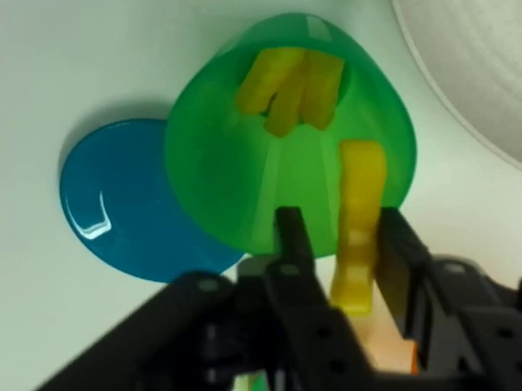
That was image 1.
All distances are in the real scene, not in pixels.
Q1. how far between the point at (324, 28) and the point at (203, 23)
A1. 6.7 cm

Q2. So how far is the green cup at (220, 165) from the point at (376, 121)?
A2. 5.8 cm

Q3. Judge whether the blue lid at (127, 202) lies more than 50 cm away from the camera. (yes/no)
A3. no

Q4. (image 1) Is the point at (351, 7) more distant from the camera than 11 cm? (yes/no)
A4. yes

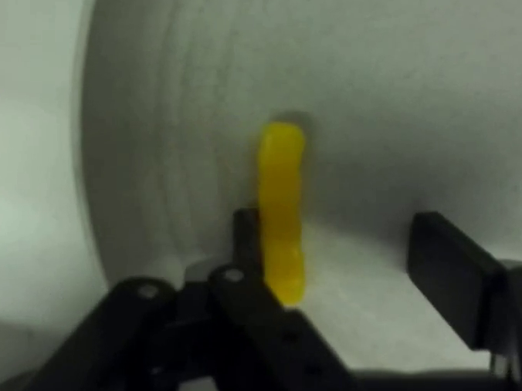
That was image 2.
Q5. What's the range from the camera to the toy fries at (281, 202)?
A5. 16.1 cm

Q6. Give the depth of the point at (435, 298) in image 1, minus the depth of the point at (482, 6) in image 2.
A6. -3.8 cm

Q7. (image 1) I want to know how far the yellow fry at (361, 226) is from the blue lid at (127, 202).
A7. 14.9 cm

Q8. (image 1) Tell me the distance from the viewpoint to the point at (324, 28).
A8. 18.5 cm

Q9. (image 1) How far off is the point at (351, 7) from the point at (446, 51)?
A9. 4.1 cm

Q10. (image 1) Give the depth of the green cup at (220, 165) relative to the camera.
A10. 20.9 cm

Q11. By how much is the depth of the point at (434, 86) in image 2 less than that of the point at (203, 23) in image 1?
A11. 6.9 cm

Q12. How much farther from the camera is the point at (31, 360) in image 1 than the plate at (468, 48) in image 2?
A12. 20.5 cm

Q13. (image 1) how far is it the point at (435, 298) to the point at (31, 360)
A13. 32.0 cm

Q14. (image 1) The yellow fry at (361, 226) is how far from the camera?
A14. 16.4 cm

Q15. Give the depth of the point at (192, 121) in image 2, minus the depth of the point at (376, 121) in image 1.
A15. -4.0 cm

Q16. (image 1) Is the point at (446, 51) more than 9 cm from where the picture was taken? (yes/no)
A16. yes

